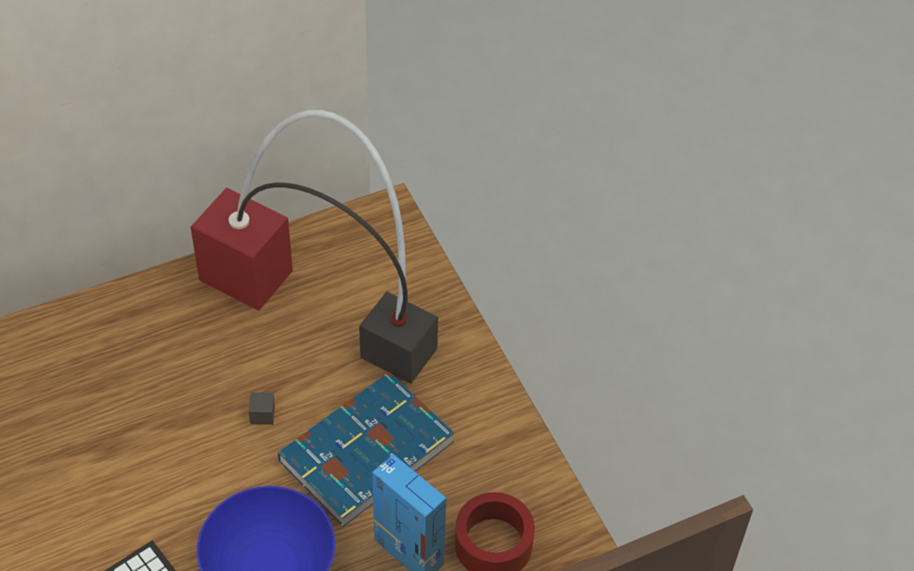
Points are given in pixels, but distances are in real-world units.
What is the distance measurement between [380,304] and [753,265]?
120.2 centimetres

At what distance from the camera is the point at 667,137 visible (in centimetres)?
349.7

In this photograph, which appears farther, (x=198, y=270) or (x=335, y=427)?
(x=198, y=270)

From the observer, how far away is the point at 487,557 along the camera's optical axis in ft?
6.946

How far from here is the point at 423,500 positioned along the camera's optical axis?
6.624 feet

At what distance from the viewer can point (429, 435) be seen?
2.256m

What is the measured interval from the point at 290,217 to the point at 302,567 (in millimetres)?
800

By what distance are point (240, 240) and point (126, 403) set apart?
11.01 inches

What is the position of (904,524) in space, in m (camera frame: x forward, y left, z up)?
(2.940, -0.802, -0.428)

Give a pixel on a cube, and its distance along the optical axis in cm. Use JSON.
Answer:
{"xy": [261, 408], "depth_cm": 226.6}

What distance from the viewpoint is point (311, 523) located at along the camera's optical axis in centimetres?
216.1

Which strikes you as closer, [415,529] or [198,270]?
[415,529]

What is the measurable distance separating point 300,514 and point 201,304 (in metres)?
0.404

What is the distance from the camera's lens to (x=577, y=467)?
9.824 ft

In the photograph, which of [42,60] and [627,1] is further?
[627,1]

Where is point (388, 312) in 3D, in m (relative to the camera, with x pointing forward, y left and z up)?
(2.308, 0.096, -0.039)

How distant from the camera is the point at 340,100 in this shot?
2615mm

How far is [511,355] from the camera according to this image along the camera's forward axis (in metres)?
3.142
